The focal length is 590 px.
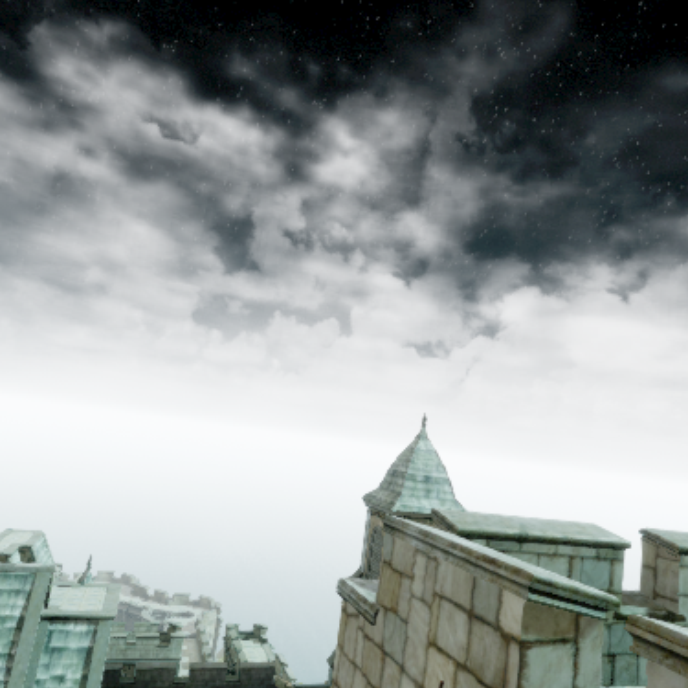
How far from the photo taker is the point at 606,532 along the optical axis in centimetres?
706

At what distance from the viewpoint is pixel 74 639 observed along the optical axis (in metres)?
32.1

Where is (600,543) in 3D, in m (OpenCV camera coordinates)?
(3.09, 2.42, 6.71)

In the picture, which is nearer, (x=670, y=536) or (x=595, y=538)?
(x=595, y=538)

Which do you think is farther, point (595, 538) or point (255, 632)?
point (255, 632)

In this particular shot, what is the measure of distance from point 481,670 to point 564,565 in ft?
11.0

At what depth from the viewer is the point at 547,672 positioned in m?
3.39

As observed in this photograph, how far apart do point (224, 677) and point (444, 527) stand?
38.7m

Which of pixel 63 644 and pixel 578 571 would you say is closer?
pixel 578 571

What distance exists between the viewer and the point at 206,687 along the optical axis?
3813cm

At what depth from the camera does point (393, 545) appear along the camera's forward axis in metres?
5.35

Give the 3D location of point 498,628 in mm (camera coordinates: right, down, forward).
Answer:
(998, 1826, 3620)

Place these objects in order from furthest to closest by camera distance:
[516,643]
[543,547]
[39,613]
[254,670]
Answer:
1. [254,670]
2. [39,613]
3. [543,547]
4. [516,643]

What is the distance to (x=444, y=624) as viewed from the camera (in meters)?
4.23

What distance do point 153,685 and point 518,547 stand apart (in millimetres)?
38828

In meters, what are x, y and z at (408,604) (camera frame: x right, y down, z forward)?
(0.57, 2.21, 4.84)

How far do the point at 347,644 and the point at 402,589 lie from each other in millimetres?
1437

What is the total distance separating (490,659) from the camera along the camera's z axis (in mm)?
3627

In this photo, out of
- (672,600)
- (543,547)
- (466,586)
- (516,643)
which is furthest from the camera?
(672,600)

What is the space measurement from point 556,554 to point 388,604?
247cm

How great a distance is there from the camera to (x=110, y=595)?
3640 cm

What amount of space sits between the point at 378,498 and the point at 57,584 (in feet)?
67.8

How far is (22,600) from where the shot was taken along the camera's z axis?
31.2 m
